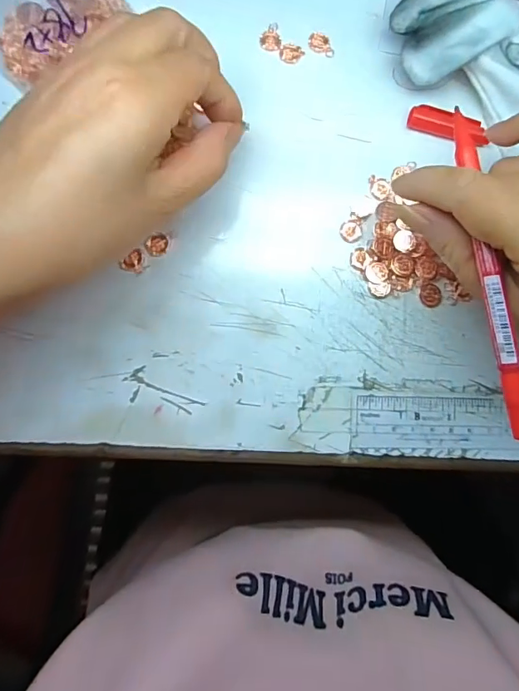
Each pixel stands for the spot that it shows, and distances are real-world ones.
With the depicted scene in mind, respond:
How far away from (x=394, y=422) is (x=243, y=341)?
3.41 inches

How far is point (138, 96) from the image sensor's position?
6.08 inches

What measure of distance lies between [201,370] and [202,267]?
0.051m

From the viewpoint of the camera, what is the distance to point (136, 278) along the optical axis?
9.57 inches

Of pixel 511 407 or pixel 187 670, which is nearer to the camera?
pixel 511 407

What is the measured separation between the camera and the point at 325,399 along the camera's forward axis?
24.5 centimetres

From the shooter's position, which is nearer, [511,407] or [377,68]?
[511,407]

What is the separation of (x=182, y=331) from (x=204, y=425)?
0.046 meters

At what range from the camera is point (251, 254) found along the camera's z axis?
0.792 ft

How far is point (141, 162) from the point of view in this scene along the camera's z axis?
16.4 centimetres

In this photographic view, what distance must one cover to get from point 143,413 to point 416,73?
0.218 m

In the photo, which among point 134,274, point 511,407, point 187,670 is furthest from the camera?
point 134,274

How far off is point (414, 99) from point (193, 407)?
0.201 metres

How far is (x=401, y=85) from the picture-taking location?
9.24 inches

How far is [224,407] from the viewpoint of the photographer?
0.808 ft

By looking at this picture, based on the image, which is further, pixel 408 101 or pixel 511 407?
pixel 408 101

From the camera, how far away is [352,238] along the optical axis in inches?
9.39

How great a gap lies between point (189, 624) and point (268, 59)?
0.269 metres

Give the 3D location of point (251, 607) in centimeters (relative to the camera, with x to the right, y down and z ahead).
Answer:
(0.0, 11.2, 24.4)

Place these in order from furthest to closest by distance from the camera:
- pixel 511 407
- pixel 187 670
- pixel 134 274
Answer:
pixel 134 274
pixel 187 670
pixel 511 407

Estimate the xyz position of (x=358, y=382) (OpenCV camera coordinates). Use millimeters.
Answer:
(52, 16, 244)

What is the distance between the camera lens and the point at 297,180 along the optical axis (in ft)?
0.778

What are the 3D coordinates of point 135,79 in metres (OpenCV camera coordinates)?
(-0.042, -0.090, 0.153)
